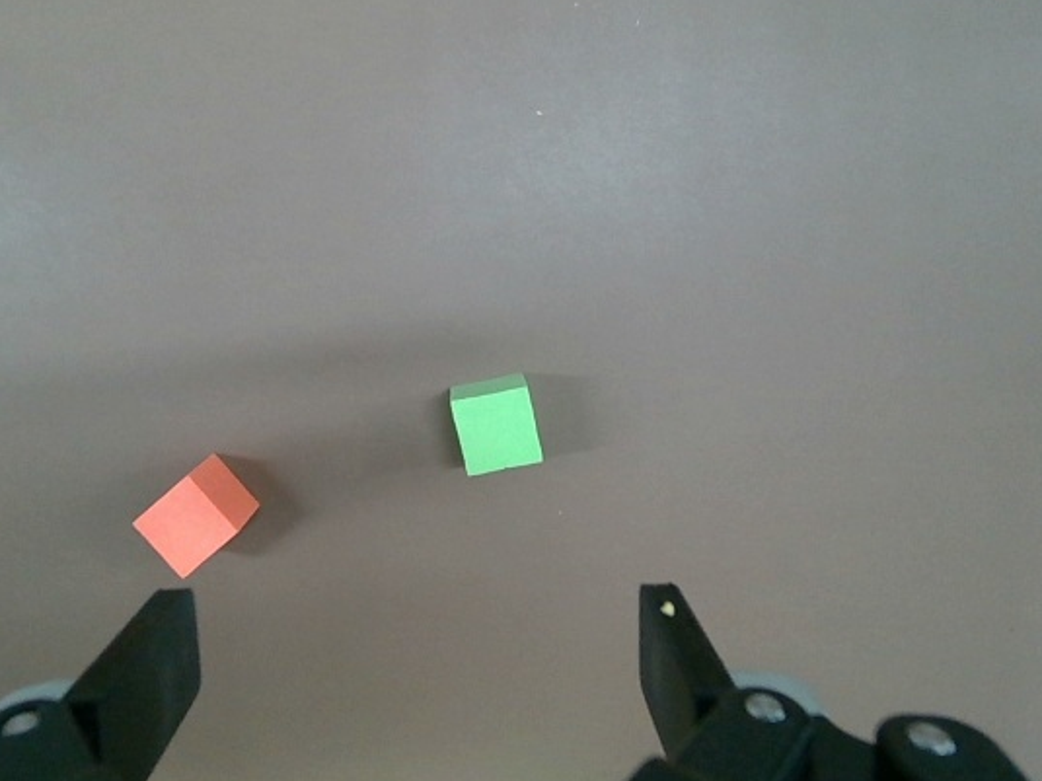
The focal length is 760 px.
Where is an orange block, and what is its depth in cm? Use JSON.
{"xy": [203, 513], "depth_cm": 57.7}
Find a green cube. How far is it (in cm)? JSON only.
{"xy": [493, 411], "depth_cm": 56.4}
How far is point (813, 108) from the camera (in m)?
0.589
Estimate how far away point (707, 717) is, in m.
0.109
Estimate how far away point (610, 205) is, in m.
0.602
